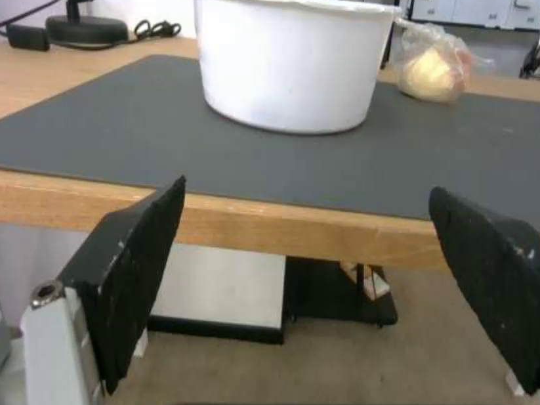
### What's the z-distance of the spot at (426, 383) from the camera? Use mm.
about 1073 mm

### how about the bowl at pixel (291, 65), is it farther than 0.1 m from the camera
yes

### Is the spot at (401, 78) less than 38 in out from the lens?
yes

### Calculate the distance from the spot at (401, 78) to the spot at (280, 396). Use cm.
about 81.8 cm

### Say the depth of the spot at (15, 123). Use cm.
about 28.3 cm

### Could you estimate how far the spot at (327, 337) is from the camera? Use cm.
about 119.0 cm

